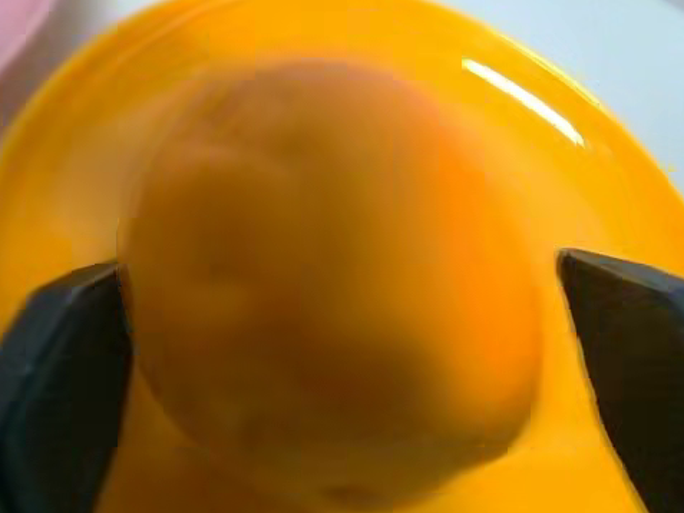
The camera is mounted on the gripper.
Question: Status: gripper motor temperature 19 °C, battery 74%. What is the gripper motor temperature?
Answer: The gripper motor temperature is 19 °C.

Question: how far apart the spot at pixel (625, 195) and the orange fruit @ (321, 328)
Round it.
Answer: 16 cm.

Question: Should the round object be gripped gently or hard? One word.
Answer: Gently

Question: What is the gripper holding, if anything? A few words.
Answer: Nothing that's clearly visible

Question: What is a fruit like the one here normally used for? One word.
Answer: Eating

